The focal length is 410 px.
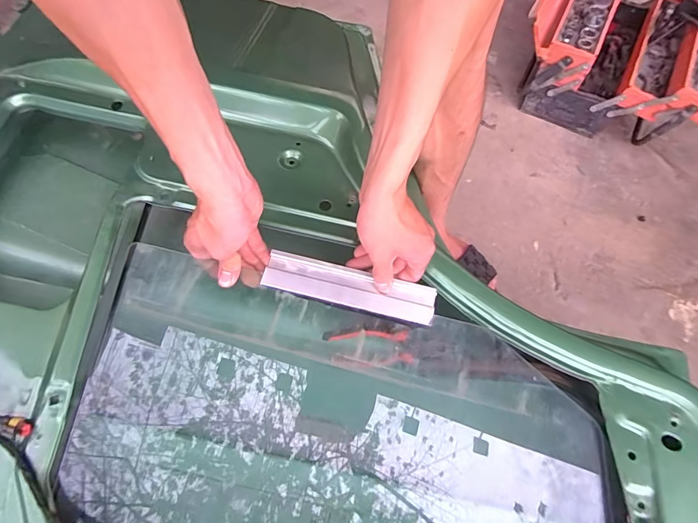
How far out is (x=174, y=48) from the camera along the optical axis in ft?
1.074

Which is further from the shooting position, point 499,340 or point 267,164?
point 267,164

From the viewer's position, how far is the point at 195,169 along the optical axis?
14.96 inches

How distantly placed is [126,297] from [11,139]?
34.9cm

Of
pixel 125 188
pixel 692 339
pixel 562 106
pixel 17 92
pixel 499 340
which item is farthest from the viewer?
pixel 562 106

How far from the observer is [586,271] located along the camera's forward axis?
0.865 metres

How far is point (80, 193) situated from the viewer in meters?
0.604

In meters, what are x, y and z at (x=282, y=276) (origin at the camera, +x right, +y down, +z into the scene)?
(-0.079, 0.018, 0.485)

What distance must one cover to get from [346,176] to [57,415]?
1.405ft

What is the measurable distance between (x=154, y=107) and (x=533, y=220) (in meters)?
0.825

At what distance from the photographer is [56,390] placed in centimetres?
43.9

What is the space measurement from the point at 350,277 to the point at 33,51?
1.942 feet

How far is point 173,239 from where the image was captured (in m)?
0.601

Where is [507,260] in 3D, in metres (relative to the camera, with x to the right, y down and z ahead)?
(0.331, -0.003, 0.859)

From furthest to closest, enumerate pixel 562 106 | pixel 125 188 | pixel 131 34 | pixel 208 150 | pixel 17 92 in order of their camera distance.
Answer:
1. pixel 562 106
2. pixel 17 92
3. pixel 125 188
4. pixel 208 150
5. pixel 131 34

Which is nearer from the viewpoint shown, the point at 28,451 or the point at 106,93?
the point at 28,451

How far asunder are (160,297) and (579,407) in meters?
0.487

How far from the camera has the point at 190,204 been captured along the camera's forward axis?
0.535 metres

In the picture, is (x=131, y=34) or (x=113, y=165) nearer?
(x=131, y=34)

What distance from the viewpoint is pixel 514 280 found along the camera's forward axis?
83.8 centimetres

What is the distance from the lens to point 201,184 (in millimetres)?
389

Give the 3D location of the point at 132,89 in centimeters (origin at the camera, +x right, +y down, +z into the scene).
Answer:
(-17.2, -13.7, 32.7)

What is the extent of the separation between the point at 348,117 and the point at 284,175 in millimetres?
117
